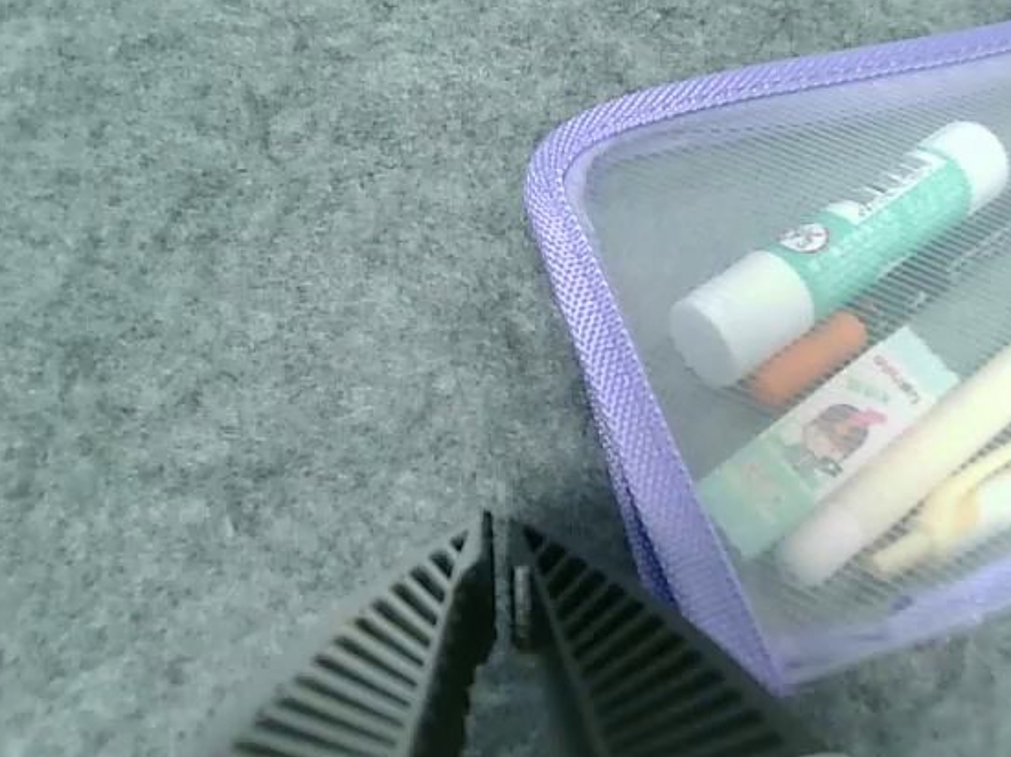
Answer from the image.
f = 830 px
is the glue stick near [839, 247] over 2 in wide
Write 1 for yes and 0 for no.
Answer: 0
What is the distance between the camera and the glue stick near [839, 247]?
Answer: 18.3 cm
